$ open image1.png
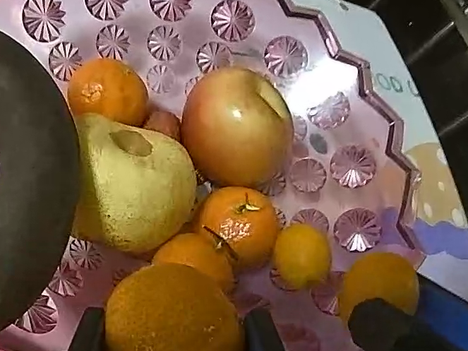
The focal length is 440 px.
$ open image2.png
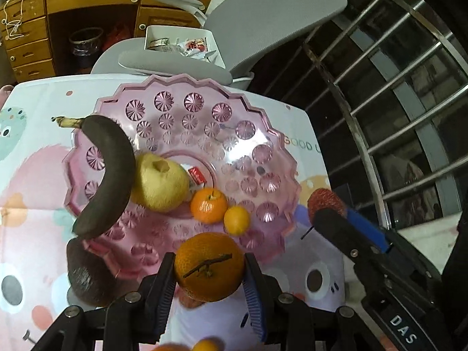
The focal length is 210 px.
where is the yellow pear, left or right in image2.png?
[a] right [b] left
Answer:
b
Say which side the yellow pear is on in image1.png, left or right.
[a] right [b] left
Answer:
b
